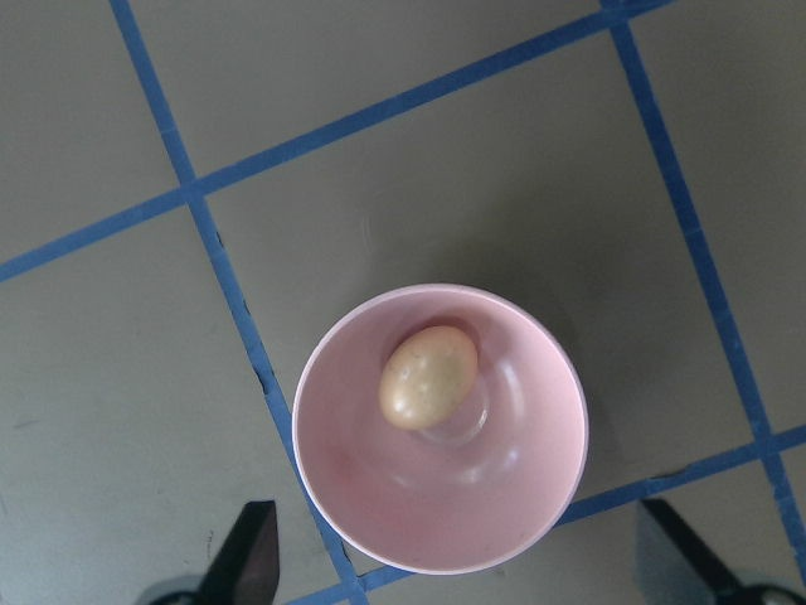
Operator: Where does the egg lie vertically with respect to the gripper's line of approach, according to the wrist camera in meters?
Robot: Up by 0.010 metres.
Operator: Where does the pink bowl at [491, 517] lie vertically with respect to the gripper's line of approach, according to the wrist camera?
A) down by 0.060 metres
B) up by 0.060 metres
Robot: A)
Operator: How far sideways must you move the gripper to be aligned with the pink bowl?
A) left by 0.029 metres
B) right by 0.029 metres
Robot: B)
Operator: Find the distance between the egg and the camera.
A) 0.461 metres
B) 0.284 metres
C) 0.747 metres
Robot: B)
